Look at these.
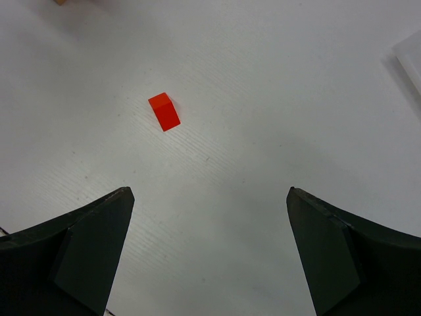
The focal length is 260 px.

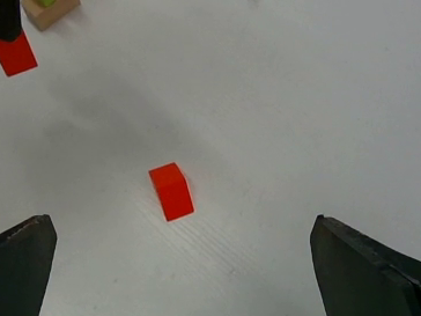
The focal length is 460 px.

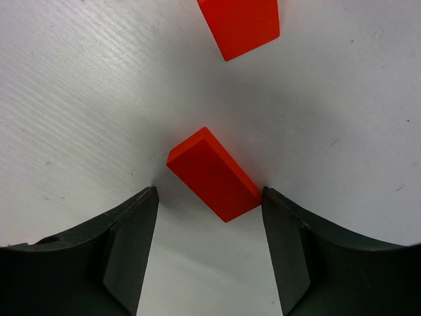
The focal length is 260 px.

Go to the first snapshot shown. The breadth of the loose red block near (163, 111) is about 0.024m.
